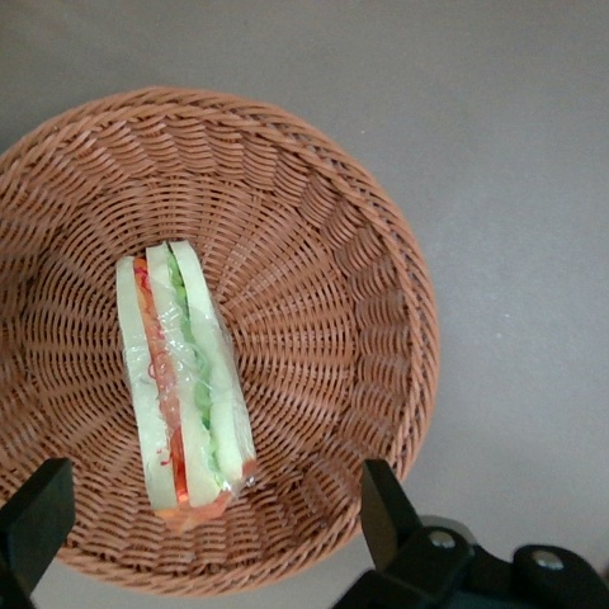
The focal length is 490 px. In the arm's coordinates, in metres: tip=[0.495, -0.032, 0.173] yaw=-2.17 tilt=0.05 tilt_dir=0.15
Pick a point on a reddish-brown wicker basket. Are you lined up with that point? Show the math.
Reddish-brown wicker basket: pixel (345, 267)
Where the gripper would land: (237, 401)
Offset right in the image ≈ 0.062 m
Offset up in the image ≈ 0.060 m
Image right, in the arm's axes = (cos(yaw), sin(yaw)) = (cos(-2.17), sin(-2.17)) = (-0.564, -0.826)
Image up, in the arm's axes = (-sin(yaw), cos(yaw)) = (0.826, -0.564)
Move = offset right × image right + offset up × image up = 0.062 × (-0.564, -0.826) + 0.060 × (0.826, -0.564) = (0.015, -0.085) m
Target = tip + move = (0.495, -0.032) + (0.015, -0.085) = (0.510, -0.117) m
Distance to move = √(0.015² + (-0.085)²) = 0.086 m
Lined up (within 0.02 m)? 0.086 ≥ 0.02, so no
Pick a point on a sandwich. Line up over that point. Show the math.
Sandwich: pixel (183, 388)
Where the gripper would land: (237, 401)
Offset right in the image ≈ -0.025 m
Offset up in the image ≈ 0.007 m
Image right, in the arm's axes = (cos(yaw), sin(yaw)) = (cos(-2.17), sin(-2.17)) = (-0.564, -0.826)
Image up, in the arm's axes = (-sin(yaw), cos(yaw)) = (0.826, -0.564)
Move = offset right × image right + offset up × image up = -0.025 × (-0.564, -0.826) + 0.007 × (0.826, -0.564) = (0.020, 0.017) m
Target = tip + move = (0.495, -0.032) + (0.020, 0.017) = (0.515, -0.015) m
Distance to move = √(0.020² + 0.017²) = 0.026 m
Lined up before moving (within 0.02 m)? 0.026 ≥ 0.02, so no
